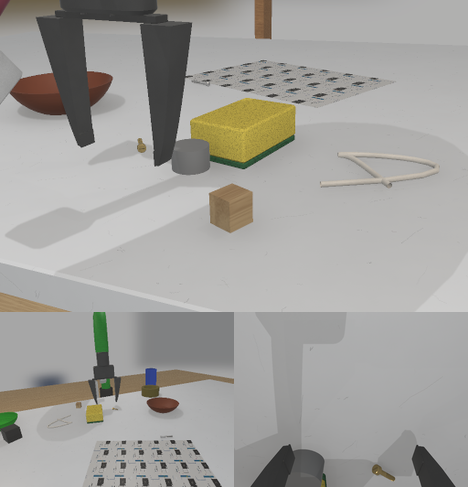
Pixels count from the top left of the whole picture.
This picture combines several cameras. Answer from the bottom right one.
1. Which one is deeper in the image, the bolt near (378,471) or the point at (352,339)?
The bolt near (378,471) is deeper.
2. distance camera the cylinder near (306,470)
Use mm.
That's 149 millimetres.
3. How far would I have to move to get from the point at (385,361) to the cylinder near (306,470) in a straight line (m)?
Somewhere around 0.111 metres.
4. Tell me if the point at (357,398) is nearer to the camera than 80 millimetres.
no
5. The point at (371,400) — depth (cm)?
12.8 centimetres from the camera.
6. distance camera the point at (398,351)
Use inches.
Looks like 4.2 inches.
